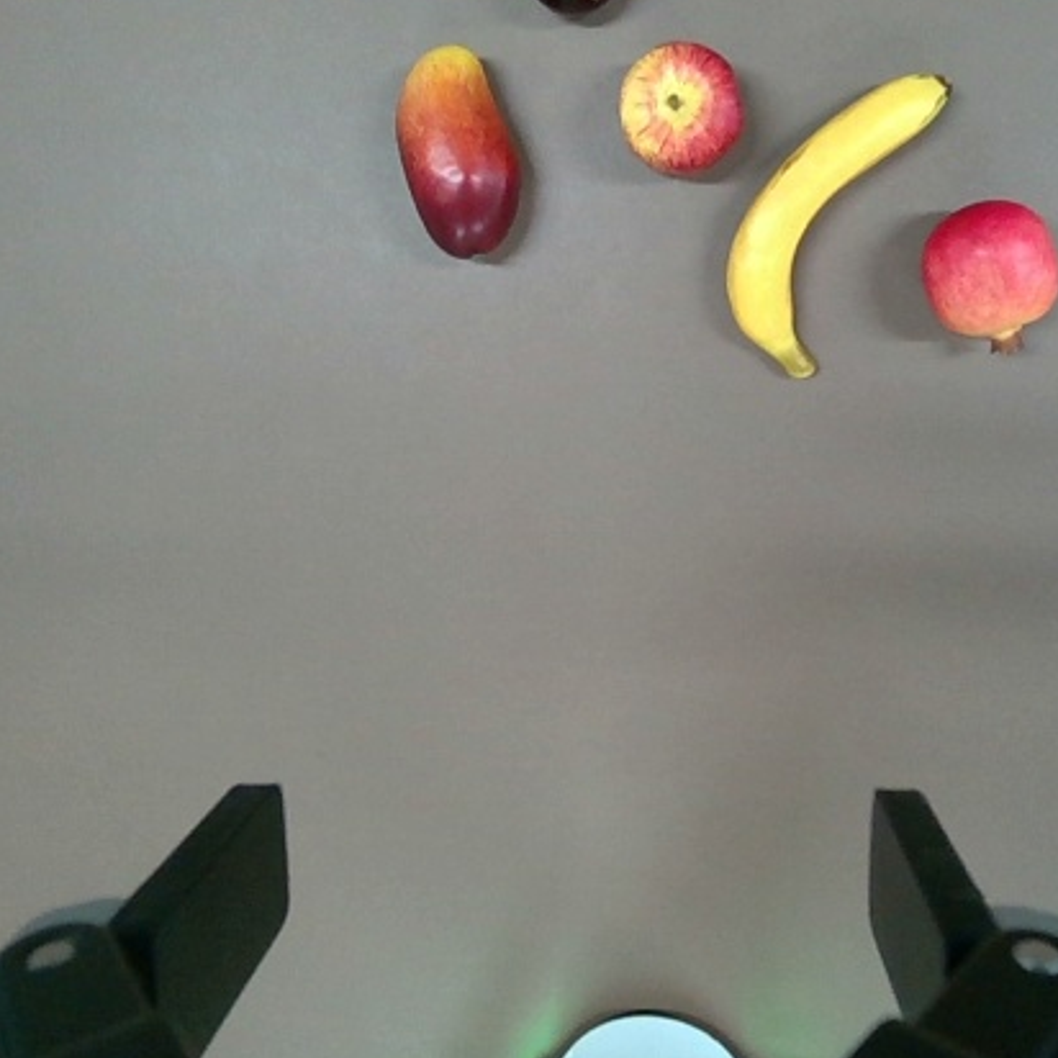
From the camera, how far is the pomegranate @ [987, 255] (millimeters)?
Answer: approx. 546mm
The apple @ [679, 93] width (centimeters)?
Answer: approx. 6.9cm
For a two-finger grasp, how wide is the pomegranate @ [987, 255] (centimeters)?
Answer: approx. 7.8cm
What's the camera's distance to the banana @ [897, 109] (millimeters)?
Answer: approx. 568mm
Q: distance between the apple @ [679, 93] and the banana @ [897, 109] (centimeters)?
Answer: approx. 12.7cm
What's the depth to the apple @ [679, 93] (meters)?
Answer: approx. 0.550m
